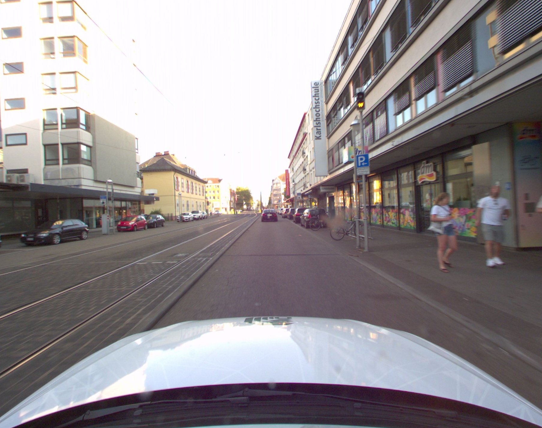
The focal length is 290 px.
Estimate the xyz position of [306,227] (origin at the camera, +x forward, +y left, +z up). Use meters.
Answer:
(20.84, -2.52, -0.97)

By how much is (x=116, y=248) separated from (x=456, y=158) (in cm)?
1383

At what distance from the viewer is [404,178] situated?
48.4 ft

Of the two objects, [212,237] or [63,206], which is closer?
[212,237]

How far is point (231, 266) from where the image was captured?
25.9 ft

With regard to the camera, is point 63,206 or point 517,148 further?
point 63,206

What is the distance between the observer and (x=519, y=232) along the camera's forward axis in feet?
26.2

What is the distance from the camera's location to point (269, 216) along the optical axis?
32603 mm

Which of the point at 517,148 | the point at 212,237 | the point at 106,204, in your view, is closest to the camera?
the point at 517,148

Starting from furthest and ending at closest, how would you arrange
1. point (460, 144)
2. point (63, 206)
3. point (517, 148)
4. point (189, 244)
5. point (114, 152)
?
point (114, 152) → point (63, 206) → point (189, 244) → point (460, 144) → point (517, 148)

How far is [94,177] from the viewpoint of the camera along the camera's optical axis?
27.3 metres

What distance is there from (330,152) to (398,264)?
76.4 ft

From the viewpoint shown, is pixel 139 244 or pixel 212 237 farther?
pixel 212 237

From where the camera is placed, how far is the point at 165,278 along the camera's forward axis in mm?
6451

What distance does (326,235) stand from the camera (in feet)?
51.5

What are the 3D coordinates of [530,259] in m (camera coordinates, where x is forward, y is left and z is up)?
(7.00, -6.11, -1.07)

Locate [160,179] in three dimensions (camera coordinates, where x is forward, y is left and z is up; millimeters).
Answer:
(50206, 19307, 5884)

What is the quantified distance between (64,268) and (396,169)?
14357 millimetres

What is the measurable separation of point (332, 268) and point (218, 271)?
2.87 m

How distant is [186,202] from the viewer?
5760 centimetres

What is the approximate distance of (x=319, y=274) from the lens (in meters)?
6.77

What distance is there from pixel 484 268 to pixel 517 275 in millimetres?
713

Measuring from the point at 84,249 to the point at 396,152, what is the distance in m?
14.8
